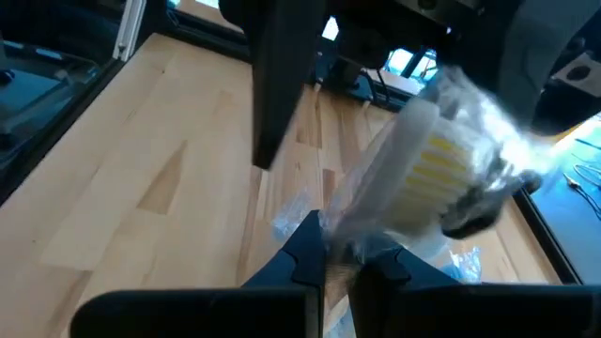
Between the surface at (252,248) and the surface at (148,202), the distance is 5 inches.
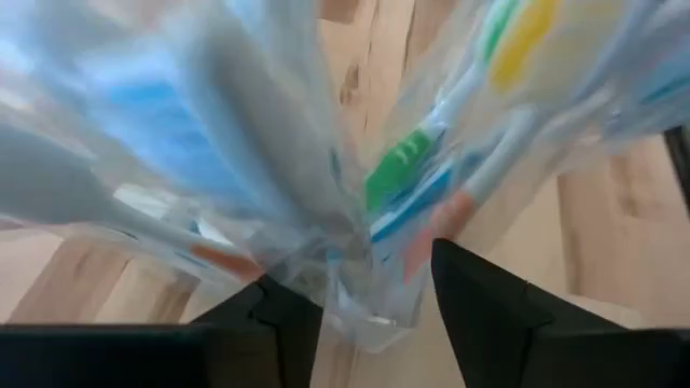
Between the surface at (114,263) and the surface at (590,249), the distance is 12 inches.
